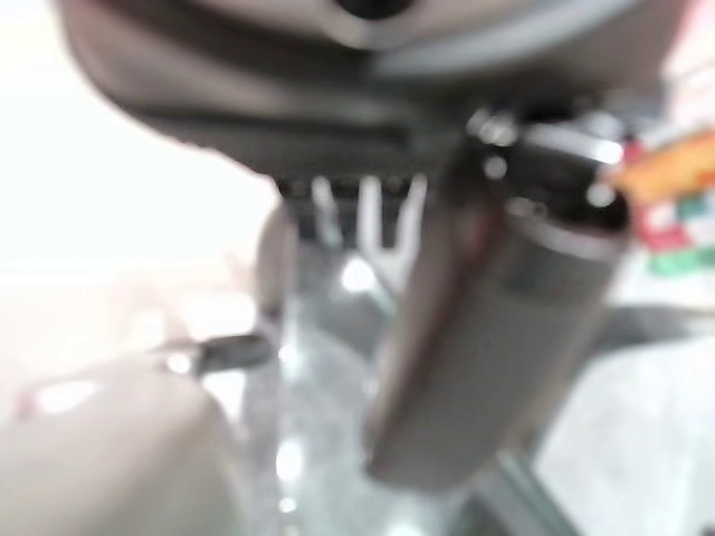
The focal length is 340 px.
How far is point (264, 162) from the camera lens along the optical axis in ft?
0.225

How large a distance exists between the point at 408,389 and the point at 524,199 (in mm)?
52

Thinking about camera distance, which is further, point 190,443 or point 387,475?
point 190,443

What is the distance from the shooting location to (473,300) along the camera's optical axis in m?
0.062

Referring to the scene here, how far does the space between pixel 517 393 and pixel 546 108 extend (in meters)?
0.055

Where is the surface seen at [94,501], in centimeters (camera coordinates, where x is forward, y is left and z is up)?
(11.7, 9.7, -7.7)

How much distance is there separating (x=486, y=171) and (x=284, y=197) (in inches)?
3.18

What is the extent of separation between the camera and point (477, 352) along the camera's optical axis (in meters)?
0.067

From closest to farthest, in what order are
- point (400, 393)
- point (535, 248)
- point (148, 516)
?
point (535, 248) < point (400, 393) < point (148, 516)

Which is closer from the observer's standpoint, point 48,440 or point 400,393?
point 400,393

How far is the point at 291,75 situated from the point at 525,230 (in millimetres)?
41

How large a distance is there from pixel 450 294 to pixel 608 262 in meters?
0.025

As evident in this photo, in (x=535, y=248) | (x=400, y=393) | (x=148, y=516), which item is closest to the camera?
(x=535, y=248)

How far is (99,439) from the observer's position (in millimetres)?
140

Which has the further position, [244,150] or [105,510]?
[105,510]

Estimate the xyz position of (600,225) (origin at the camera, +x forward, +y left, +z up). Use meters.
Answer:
(0.057, -0.038, 0.009)

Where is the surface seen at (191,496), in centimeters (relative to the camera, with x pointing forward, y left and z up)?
(14.8, 8.0, -9.4)

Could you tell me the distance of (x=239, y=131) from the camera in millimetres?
56

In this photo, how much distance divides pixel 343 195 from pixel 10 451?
0.154 metres

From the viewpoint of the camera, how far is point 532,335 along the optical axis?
2.45 inches

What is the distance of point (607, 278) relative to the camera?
0.056 meters

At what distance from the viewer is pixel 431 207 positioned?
2.81 inches

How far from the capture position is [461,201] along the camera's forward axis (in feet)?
0.201
